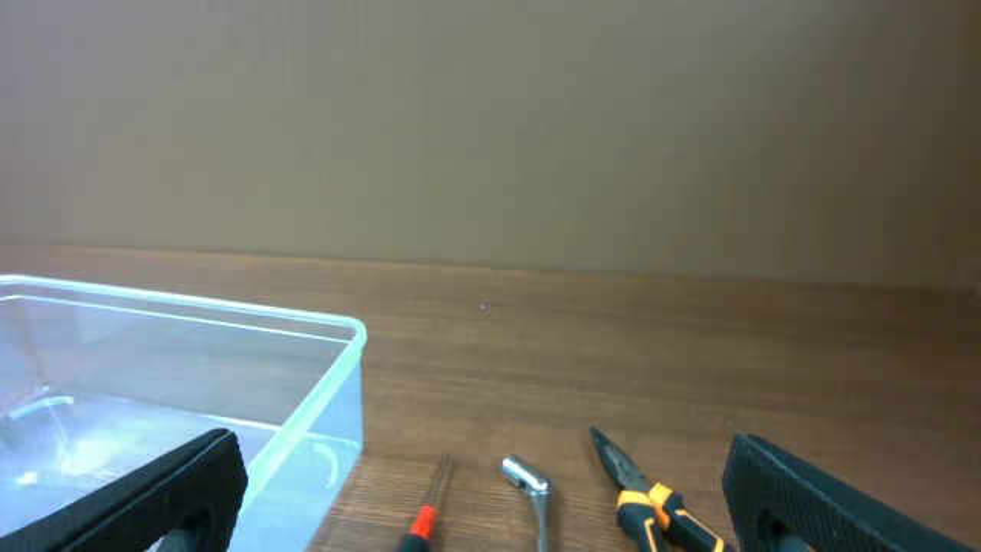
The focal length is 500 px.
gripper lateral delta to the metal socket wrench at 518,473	right 0.020m
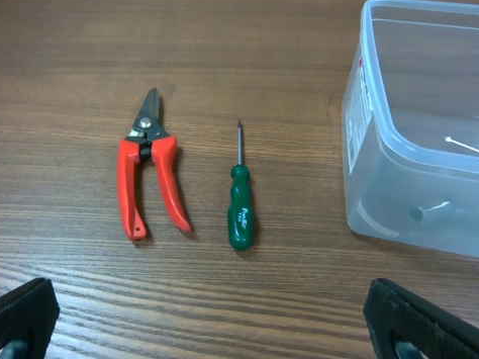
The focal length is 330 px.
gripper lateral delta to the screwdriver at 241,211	right 0.020m
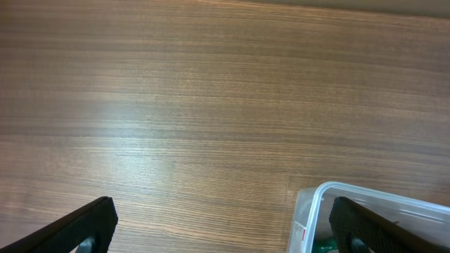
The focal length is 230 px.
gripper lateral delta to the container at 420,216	right 0.267m
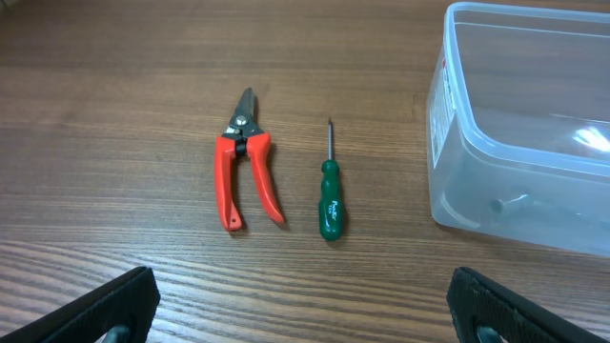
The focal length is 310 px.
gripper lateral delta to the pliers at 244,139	left 0.056m
